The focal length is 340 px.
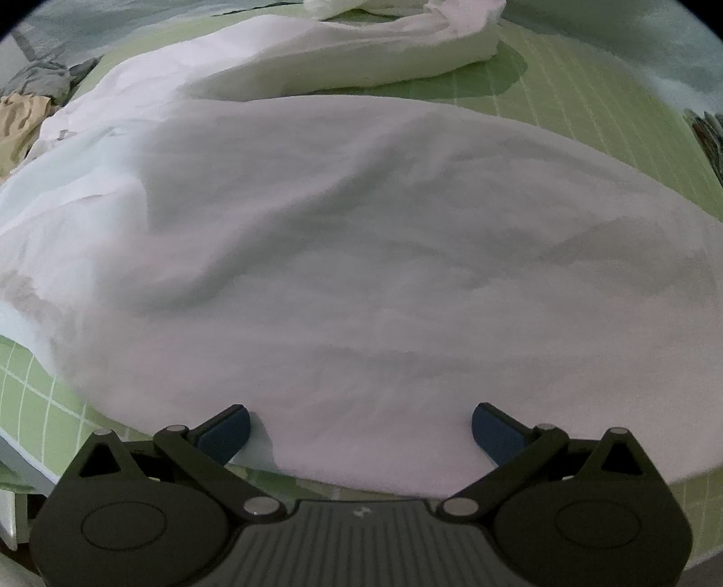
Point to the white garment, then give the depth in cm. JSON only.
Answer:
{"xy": [362, 271], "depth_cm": 15.8}

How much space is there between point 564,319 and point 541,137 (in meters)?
0.128

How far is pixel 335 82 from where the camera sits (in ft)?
0.707

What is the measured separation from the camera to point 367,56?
19.8 cm

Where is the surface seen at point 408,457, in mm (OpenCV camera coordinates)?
(20, 52, 128)

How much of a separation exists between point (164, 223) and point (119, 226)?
3.5 centimetres

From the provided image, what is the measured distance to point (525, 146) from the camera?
17.8cm

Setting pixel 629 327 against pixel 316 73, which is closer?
pixel 629 327

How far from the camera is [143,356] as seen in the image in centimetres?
14.5

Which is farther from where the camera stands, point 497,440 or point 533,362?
point 533,362

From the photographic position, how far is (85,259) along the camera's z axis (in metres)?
0.159

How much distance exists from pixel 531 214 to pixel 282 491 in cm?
18.8

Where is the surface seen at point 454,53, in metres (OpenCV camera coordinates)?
(0.084, -0.238, 0.212)

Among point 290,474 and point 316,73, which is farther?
point 316,73

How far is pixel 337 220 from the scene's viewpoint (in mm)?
165

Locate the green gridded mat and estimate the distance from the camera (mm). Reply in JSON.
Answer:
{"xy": [588, 90], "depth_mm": 252}

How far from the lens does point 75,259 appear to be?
15.9 centimetres

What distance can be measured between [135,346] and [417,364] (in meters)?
0.141

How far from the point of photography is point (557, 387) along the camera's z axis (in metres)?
0.135
